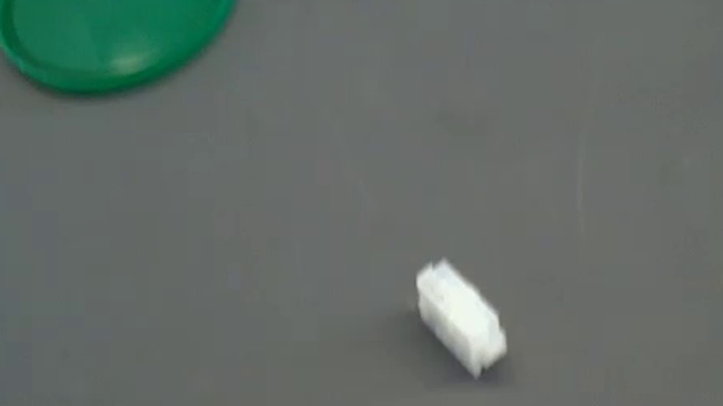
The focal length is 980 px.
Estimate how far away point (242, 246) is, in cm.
30.3
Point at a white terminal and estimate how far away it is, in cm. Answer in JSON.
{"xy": [458, 319], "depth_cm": 26.1}
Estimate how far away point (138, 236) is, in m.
0.31
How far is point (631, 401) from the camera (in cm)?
26.5
